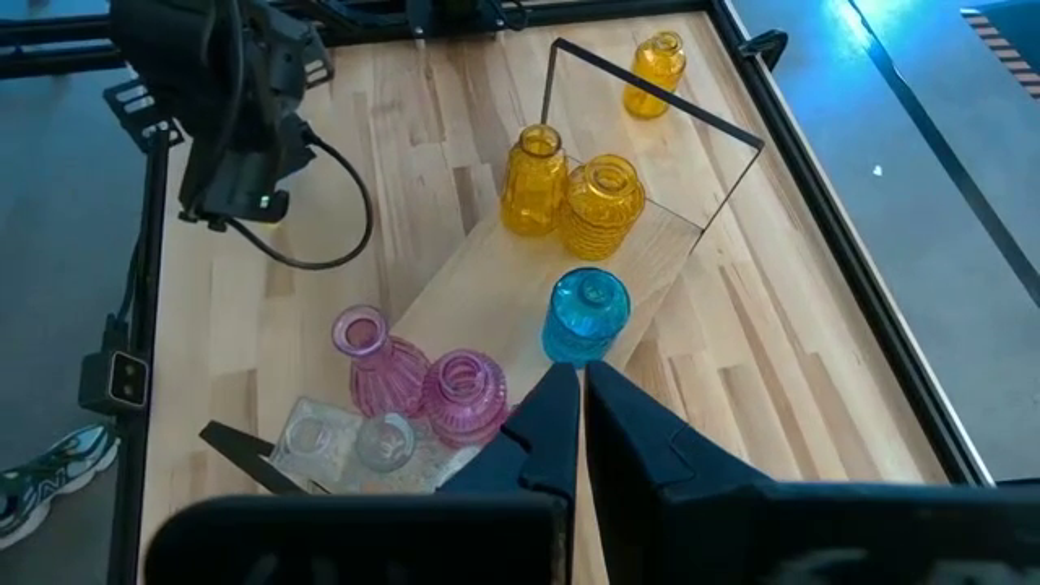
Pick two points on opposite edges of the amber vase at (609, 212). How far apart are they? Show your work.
True size ≈ 6.3 cm
Edge pixels: (570, 188), (631, 226)
Apparent size = √((631 - 570)² + (226 - 188)²) = 72 px
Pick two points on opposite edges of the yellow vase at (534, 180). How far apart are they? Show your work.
True size ≈ 5.4 cm
Edge pixels: (507, 176), (566, 185)
Apparent size = √((566 - 507)² + (185 - 176)²) = 60 px
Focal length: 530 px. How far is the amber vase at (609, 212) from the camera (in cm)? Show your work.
Distance = focal length · true size / apparent size = 530 · 6.3 / 72 = 46.4 cm
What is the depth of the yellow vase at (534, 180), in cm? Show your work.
Distance = focal length · true size / apparent size = 530 · 5.4 / 60 = 47.7 cm
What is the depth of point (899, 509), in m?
0.034
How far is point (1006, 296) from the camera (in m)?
1.598
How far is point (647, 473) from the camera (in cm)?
6.3
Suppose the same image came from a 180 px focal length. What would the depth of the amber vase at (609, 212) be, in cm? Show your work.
Distance = focal length · true size / apparent size = 180 · 6.3 / 72 = 15.8 cm
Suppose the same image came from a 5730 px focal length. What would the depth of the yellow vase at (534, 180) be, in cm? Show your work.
Distance = focal length · true size / apparent size = 5730 · 5.4 / 60 = 515.7 cm
